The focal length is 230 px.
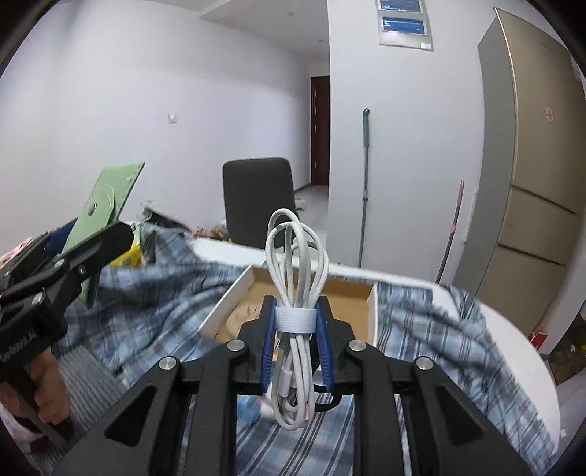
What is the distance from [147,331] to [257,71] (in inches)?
117.77

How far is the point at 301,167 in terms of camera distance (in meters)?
3.85

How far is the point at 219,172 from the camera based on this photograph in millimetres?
2193

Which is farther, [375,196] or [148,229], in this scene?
[375,196]

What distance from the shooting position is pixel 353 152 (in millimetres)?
1257

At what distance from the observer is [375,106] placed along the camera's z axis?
3.492 feet

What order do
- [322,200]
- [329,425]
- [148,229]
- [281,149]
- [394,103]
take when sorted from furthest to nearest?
[322,200] > [281,149] > [394,103] > [148,229] > [329,425]

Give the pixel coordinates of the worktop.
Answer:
(513, 329)

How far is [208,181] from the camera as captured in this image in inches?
82.09

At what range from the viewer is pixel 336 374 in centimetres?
6.8

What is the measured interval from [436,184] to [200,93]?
2.08 metres

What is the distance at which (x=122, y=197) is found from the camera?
10.4 cm

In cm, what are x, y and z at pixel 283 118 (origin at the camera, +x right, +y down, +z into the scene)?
(-12.1, -189.1, 299.0)

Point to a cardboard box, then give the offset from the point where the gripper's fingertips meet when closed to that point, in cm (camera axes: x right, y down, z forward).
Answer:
(234, 293), offset (-10.1, 4.9, 25.4)

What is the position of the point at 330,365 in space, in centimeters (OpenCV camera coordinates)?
(1.4, 4.4, 7.3)

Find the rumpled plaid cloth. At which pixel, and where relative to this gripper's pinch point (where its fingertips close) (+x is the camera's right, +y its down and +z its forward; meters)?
[154, 304], offset (-0.266, 0.078, 0.237)

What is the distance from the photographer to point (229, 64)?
176.9 centimetres

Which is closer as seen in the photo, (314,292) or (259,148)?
(314,292)

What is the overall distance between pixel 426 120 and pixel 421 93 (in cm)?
16.5

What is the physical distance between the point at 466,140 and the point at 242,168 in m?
1.26
